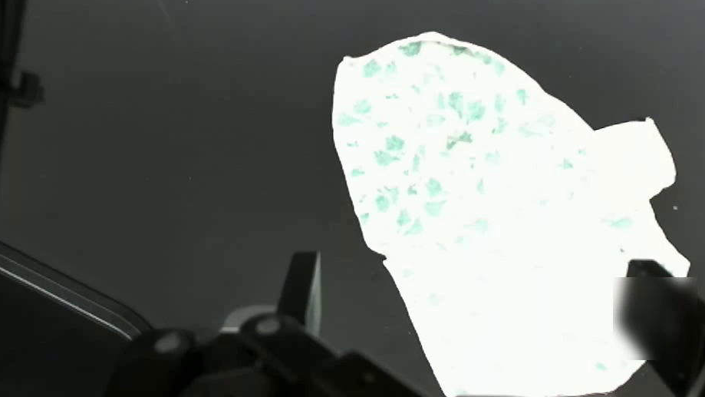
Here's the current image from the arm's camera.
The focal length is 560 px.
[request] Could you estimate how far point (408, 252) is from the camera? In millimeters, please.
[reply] around 412 mm
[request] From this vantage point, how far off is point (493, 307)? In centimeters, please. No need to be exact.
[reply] around 41 cm
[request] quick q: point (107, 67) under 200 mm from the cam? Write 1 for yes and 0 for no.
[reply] 0
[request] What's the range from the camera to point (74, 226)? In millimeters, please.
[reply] around 492 mm
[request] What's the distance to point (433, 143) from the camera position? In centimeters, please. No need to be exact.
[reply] around 37 cm
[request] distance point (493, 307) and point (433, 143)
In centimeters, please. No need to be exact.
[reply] around 13 cm
